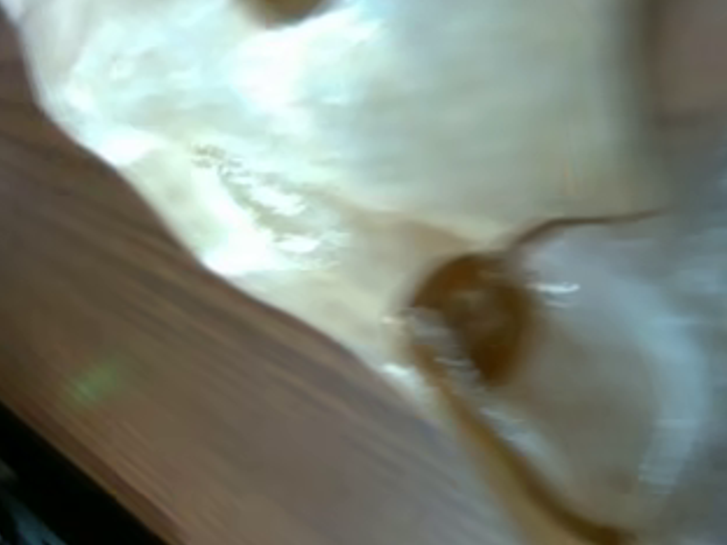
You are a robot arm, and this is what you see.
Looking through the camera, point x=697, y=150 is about 12.5 cm away.
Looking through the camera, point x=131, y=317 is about 25.4 cm away.
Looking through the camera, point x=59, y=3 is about 20.6 cm away.
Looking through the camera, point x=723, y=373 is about 13.9 cm away.
